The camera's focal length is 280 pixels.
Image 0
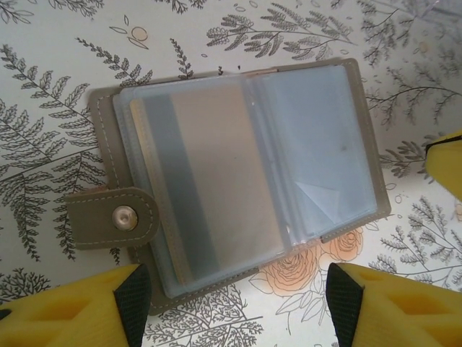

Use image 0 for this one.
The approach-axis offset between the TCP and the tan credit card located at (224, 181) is 5 cm.
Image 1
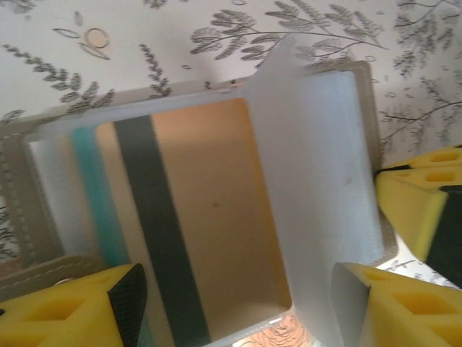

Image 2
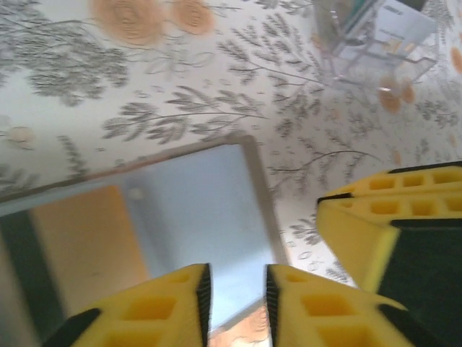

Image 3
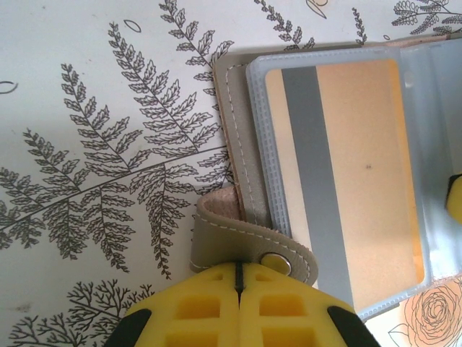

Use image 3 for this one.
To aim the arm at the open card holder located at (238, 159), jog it 0 cm left and 4 cm up.
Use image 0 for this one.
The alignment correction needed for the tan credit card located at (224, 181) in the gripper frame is 1 cm left and 1 cm up.
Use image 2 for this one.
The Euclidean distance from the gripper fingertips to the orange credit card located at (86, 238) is 7 cm.
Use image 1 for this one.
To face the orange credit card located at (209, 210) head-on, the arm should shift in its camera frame up.
